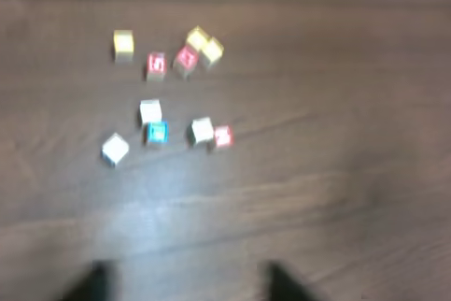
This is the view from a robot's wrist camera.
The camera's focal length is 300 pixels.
Q: Should a gripper that must stay clear of the whitish block @ 202,126 avoid moving right from the small pale block @ 117,148, as seen by the camera?
A: Yes.
Q: Looking from the camera, where would a wedge on the whitish block @ 202,126 stop it from drifting sideways into the small pale block @ 117,148, right or left?
A: Left.
